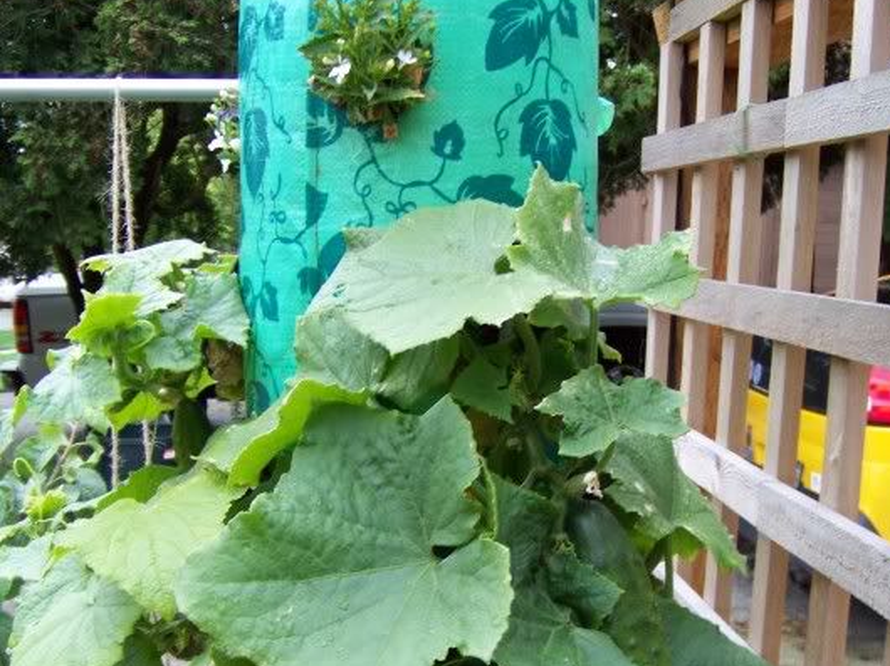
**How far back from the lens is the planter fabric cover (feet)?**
4.8 feet

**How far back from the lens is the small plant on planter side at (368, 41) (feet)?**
4.6 feet

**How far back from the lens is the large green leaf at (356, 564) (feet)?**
4.1 feet

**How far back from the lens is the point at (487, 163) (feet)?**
4.9 feet

